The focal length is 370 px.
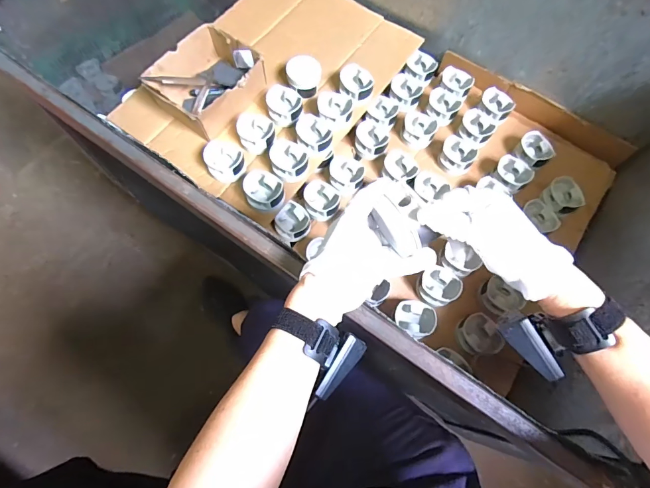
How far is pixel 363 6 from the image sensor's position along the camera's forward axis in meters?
0.929

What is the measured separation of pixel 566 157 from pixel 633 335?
2.365 ft

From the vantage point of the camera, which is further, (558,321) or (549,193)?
(549,193)

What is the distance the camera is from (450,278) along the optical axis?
0.726 m

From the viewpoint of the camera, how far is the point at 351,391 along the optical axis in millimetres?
464

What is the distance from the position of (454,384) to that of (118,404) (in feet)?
3.354

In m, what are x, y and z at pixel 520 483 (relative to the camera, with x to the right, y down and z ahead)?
(0.483, 0.592, 0.919)

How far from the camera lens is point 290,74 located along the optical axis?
81.6 centimetres

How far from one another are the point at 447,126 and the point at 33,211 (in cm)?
123.1

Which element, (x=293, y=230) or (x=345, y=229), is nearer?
(x=345, y=229)

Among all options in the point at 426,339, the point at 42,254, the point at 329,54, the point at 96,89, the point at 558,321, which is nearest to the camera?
the point at 558,321

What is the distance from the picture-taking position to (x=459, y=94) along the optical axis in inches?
35.29

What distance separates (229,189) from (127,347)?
24.34 inches

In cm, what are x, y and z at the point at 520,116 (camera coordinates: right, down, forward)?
(47.6, -31.1, 90.5)

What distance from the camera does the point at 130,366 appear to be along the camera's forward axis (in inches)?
41.79

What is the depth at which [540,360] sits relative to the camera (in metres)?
0.354

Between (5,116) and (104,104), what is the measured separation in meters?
0.297

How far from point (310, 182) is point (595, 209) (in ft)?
2.135

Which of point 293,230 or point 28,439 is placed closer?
point 293,230

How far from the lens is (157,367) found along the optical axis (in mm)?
1088

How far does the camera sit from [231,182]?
777 millimetres

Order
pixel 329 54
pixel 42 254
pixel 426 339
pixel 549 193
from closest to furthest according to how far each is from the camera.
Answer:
pixel 426 339 → pixel 549 193 → pixel 329 54 → pixel 42 254

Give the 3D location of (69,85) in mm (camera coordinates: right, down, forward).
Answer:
(-843, -524, 1226)
